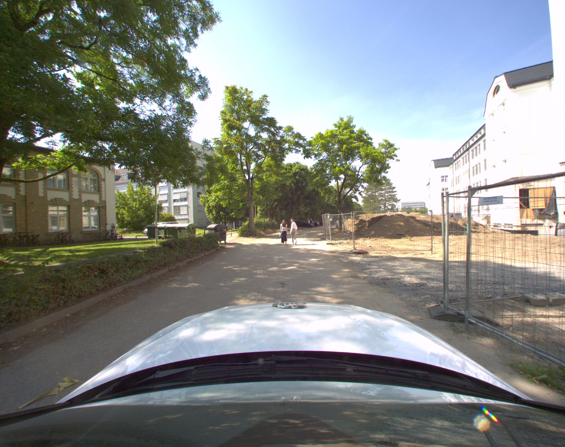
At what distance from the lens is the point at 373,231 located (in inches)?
784

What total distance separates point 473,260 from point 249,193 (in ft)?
57.0

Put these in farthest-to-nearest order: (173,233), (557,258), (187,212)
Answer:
(187,212), (173,233), (557,258)

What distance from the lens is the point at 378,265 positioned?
24.3 feet

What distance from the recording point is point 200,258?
8979 mm

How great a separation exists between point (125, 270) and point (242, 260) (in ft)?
13.5

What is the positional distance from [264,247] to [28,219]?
1900cm

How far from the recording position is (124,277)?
494 cm

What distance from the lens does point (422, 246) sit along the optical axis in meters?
11.0

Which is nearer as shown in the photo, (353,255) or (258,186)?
(353,255)

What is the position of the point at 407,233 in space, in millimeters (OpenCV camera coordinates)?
(10246, 920, 17882)

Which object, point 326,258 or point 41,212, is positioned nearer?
point 326,258

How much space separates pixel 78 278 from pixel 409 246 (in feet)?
42.0

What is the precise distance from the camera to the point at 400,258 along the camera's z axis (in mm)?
8690

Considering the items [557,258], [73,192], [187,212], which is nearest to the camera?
[557,258]

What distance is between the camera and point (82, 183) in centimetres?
1982

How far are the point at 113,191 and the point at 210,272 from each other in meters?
21.6

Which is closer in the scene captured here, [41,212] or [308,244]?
[308,244]

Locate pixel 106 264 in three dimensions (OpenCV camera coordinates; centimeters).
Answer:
(-383, 89, 451)

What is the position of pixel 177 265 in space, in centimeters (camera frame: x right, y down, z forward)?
(-369, 143, 714)

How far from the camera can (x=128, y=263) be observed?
5154 mm

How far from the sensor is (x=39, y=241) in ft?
51.0

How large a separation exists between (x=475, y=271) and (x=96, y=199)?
27.8 metres
